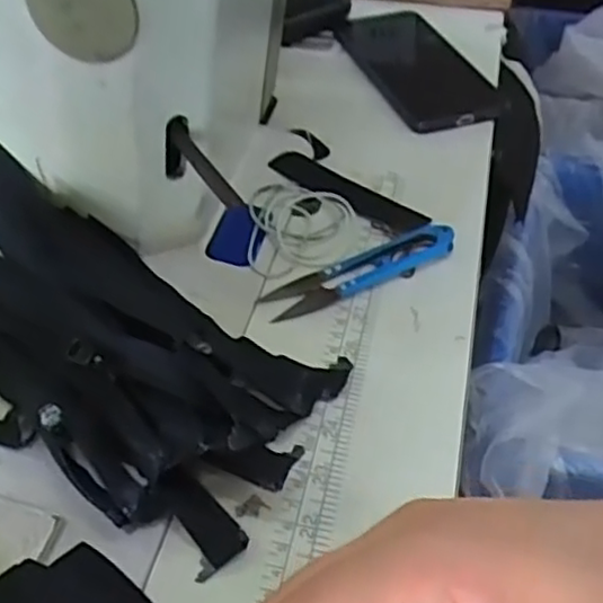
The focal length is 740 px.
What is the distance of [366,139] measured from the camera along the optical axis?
0.51 meters

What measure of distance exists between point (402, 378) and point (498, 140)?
233 mm

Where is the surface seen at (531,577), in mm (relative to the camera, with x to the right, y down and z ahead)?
(52, 62, 162)

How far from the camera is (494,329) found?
61.9cm

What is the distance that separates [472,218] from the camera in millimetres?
447

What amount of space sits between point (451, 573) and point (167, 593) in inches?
6.12

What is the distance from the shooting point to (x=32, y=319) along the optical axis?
34.5 centimetres

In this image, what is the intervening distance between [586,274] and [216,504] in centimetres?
69.5

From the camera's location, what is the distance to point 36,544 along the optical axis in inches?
11.00

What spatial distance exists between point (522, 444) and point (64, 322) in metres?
0.32

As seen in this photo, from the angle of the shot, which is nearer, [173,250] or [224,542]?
[224,542]

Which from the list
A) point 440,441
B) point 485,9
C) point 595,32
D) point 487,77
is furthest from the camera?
point 595,32

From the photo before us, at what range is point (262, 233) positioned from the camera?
427mm

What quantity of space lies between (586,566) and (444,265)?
25.8cm

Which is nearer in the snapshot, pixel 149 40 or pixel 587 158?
pixel 149 40

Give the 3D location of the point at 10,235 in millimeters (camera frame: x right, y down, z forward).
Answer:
(-143, -33, 369)

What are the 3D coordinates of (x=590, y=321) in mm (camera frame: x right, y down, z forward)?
(355, 25, 896)

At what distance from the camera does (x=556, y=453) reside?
51.5cm

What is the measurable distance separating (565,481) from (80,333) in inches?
14.08

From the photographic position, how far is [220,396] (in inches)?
12.41

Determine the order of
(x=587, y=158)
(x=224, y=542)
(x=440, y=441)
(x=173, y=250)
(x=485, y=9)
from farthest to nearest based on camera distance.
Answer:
(x=587, y=158) → (x=485, y=9) → (x=173, y=250) → (x=440, y=441) → (x=224, y=542)

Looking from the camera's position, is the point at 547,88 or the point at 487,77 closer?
the point at 487,77

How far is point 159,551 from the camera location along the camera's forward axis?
11.52 inches
